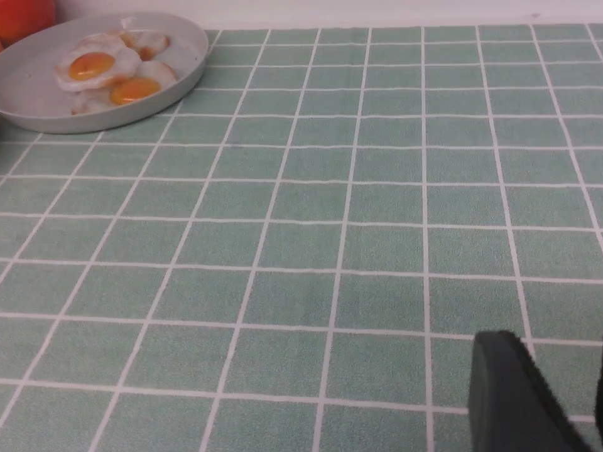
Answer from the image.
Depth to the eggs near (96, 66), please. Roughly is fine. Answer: It's 49 cm away.
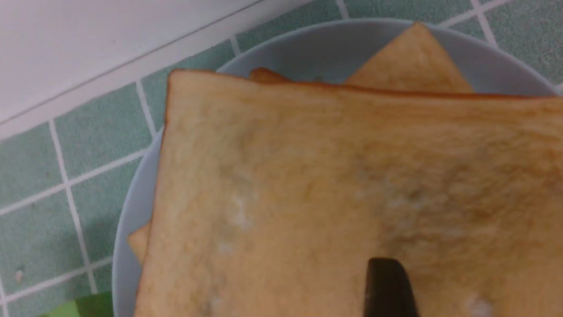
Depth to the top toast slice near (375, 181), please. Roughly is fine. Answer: It's 13 cm away.
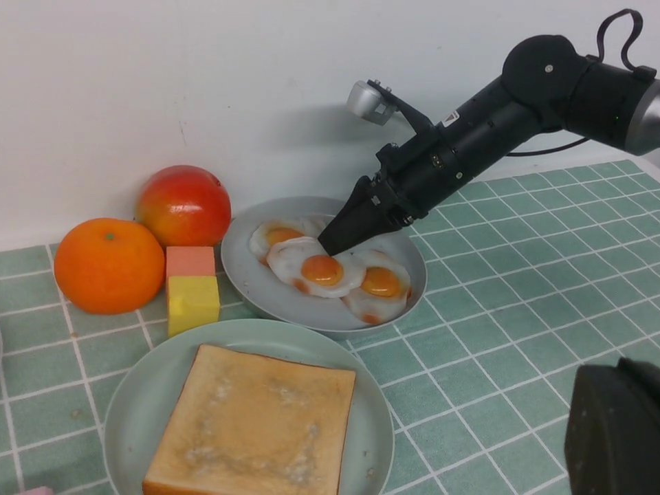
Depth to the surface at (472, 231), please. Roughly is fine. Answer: It's 71 cm away.
